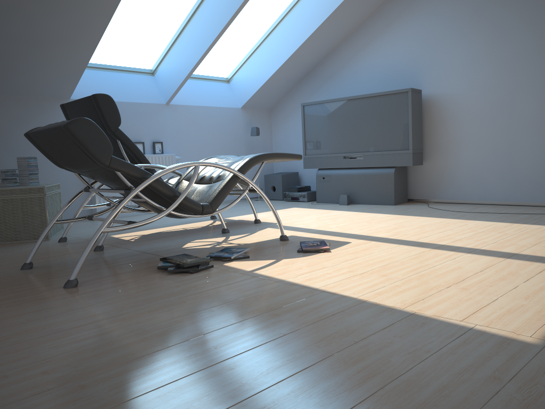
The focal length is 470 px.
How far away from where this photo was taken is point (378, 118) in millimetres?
6091

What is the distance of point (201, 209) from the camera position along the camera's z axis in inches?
130

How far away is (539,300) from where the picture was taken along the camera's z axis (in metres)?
2.04

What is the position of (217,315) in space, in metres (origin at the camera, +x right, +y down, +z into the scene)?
(-0.24, 0.48, 2.05)

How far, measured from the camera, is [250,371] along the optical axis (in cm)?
149

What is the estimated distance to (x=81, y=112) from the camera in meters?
3.99

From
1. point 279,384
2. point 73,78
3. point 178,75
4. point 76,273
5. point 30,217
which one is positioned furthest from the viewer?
point 178,75

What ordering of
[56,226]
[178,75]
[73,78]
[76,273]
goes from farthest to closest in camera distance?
[178,75], [73,78], [56,226], [76,273]

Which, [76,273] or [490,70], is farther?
[490,70]

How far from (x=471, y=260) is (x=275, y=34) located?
200 inches

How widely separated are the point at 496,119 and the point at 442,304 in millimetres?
4130

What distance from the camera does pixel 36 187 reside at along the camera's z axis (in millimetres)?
4378

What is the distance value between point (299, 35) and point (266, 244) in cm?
392

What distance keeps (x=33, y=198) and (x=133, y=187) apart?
6.46ft

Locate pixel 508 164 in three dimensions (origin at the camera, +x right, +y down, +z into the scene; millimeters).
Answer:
(2711, -455, 5421)

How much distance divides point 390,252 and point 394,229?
0.96 metres

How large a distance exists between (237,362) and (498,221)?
11.6 ft

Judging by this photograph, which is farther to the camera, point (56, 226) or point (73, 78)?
point (73, 78)

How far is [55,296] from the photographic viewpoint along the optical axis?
8.13ft

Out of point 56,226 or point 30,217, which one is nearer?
point 30,217

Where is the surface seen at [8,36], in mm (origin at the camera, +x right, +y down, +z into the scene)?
(-2513, -1600, 4498)

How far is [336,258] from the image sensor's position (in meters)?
3.09

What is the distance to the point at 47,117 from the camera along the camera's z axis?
18.2 ft
